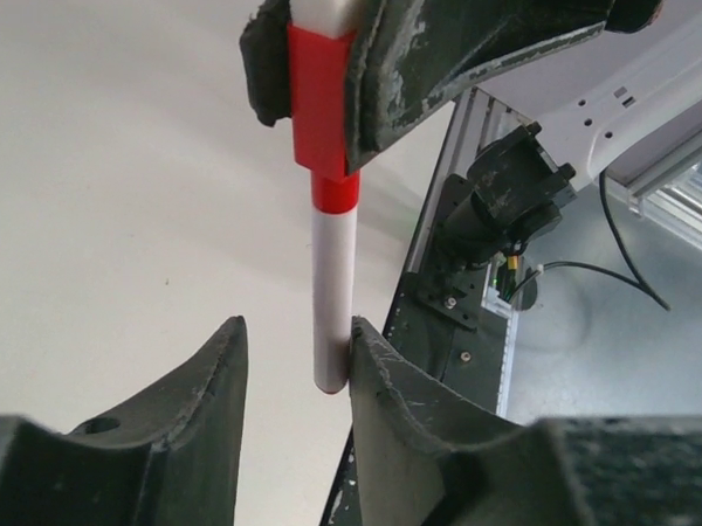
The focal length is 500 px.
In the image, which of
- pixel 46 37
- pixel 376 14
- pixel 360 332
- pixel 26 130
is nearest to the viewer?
pixel 376 14

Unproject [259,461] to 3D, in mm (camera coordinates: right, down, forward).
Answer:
(-68, 145, 360)

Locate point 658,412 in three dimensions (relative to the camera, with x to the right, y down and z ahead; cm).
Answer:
(32.6, 15.9, 56.4)

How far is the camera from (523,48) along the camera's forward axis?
4.10 inches

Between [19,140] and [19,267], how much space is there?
12.4 centimetres

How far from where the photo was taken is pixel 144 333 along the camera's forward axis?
1.209ft

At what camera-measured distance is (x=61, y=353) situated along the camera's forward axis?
13.22 inches

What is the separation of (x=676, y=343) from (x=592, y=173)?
336 millimetres

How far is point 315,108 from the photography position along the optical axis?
0.077m

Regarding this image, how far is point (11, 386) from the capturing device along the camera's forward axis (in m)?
0.311

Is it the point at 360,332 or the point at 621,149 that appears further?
the point at 621,149

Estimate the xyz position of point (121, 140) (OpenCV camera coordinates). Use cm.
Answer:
(-21.3, -11.3, 44.7)

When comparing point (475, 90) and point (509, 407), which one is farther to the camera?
point (475, 90)

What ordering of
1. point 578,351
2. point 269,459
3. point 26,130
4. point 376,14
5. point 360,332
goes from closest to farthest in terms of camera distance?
point 376,14
point 360,332
point 269,459
point 26,130
point 578,351

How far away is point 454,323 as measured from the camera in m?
0.499

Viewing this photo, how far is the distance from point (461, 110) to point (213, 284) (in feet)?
1.503

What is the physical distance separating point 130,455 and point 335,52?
0.057 meters

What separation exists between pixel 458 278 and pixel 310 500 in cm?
26.5

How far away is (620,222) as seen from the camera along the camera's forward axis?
0.728m

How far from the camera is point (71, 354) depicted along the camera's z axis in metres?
0.338

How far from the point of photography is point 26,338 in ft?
1.083

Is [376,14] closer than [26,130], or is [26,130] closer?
[376,14]

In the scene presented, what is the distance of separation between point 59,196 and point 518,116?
63.2 centimetres
